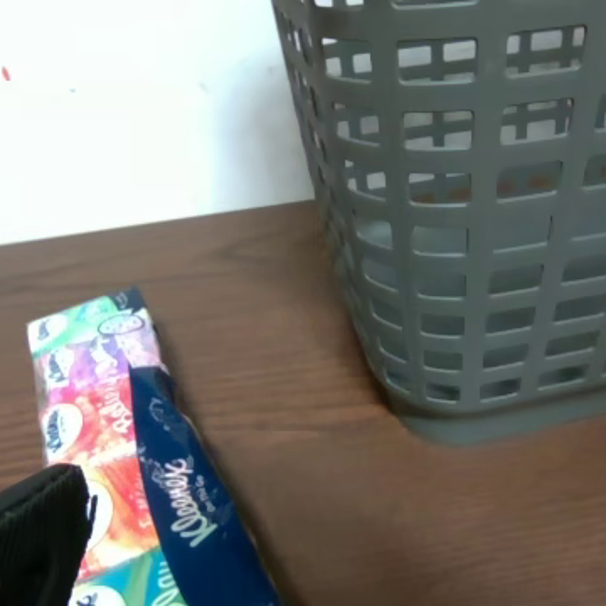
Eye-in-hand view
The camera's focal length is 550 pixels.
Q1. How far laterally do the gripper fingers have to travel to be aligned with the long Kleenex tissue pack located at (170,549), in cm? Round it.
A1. Should be 7 centimetres to the left.

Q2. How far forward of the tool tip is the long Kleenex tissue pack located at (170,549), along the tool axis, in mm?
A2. 72 millimetres or so.

